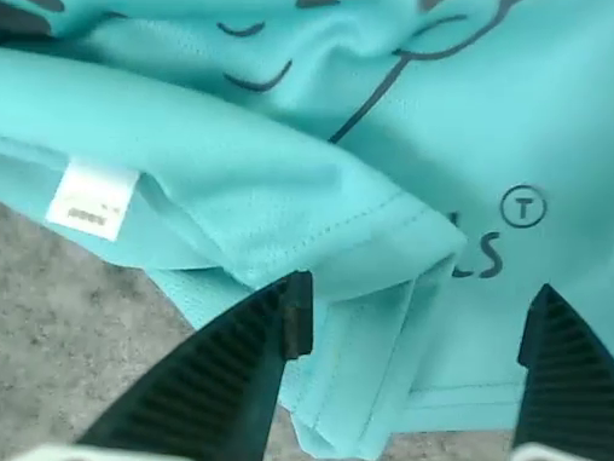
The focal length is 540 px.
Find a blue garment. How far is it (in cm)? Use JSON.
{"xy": [440, 111], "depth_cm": 13.7}
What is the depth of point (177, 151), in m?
0.113
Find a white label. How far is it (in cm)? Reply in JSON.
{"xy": [93, 194], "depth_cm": 11.6}
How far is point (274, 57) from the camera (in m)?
0.128
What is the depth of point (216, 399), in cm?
9.0
